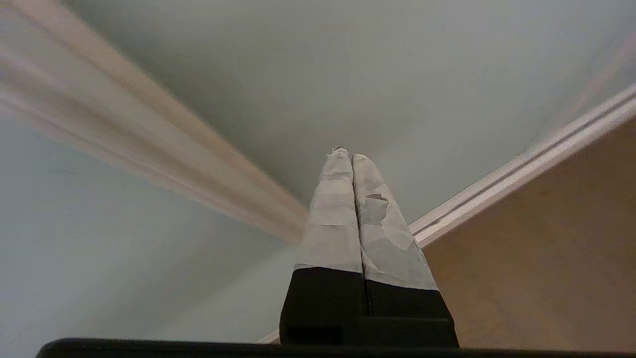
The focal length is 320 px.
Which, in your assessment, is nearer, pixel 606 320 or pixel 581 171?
pixel 606 320

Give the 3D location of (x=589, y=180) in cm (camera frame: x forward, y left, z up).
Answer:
(81.3, -69.9, 0.1)

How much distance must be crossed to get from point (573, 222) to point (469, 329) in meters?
0.374

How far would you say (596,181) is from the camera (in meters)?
0.808

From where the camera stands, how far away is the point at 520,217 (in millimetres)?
825

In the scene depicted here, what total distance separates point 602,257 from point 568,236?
0.252ft

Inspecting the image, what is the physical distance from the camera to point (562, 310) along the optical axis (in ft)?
2.380

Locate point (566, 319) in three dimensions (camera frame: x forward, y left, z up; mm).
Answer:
(717, -563, -316)

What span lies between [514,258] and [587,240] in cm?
17.2

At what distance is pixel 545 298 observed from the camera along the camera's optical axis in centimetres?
74.3

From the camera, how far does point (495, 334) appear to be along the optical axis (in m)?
0.737

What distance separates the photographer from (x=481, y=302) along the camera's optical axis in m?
0.768

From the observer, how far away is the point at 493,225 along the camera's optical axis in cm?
83.1

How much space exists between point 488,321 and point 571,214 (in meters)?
0.345

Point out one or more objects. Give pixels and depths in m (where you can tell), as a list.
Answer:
- wooden floor [541, 239]: 0.791 m
- sliding wardrobe door [318, 75]
- cream frame strip [149, 149]

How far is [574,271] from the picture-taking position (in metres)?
0.747
